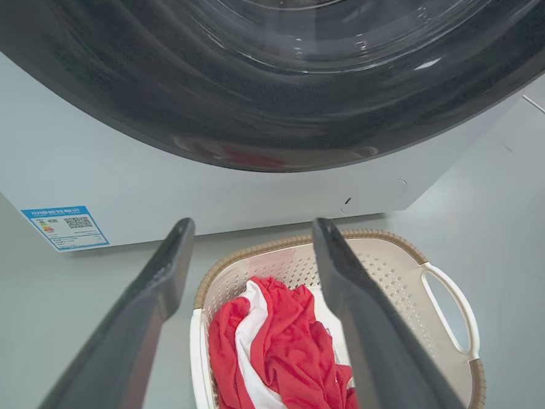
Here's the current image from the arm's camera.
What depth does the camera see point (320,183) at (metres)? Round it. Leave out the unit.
0.44

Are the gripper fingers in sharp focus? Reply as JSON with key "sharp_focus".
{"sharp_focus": false}

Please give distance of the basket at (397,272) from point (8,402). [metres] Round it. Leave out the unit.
0.52

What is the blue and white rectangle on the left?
It is a label sticker with a QR code on it.

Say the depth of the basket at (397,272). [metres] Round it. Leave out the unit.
0.42

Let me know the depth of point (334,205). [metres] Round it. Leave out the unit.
0.51

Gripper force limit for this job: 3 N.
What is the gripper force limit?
3 N

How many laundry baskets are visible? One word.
One

